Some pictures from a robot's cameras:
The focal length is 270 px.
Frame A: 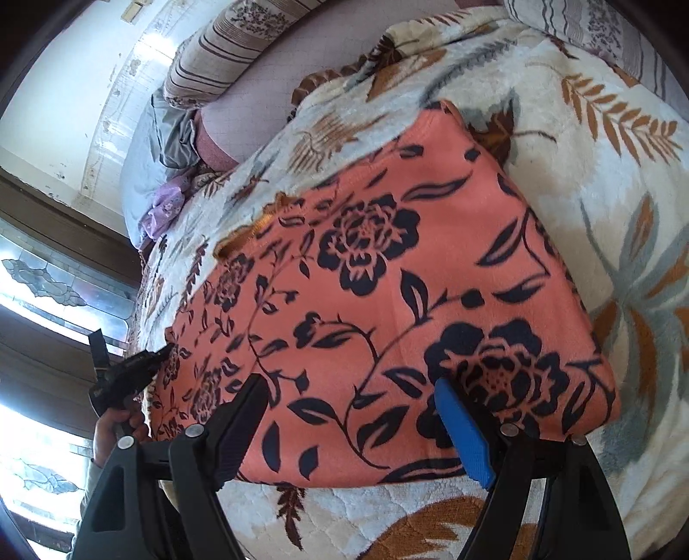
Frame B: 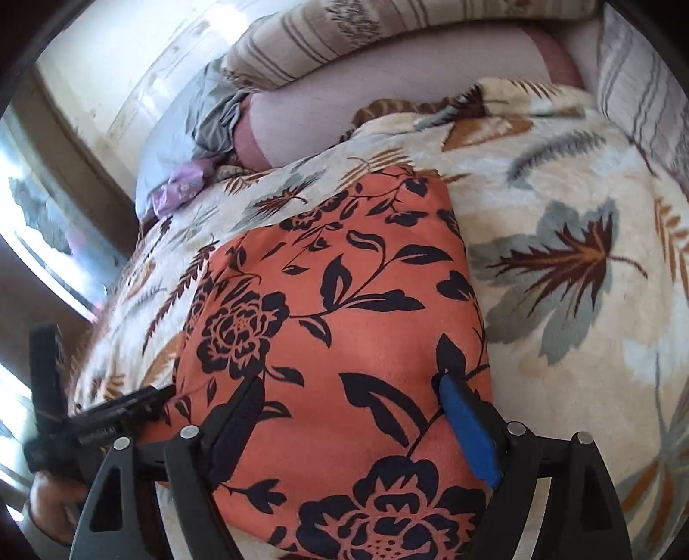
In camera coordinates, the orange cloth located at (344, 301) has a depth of 5.8 inches.
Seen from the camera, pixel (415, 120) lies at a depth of 13.6 inches.
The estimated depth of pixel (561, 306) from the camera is 5.2 inches.
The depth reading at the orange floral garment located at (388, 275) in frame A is 5.9 inches.
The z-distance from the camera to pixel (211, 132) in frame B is 18.8 inches.
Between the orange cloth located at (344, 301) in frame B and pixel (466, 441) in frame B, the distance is 3.8 inches.
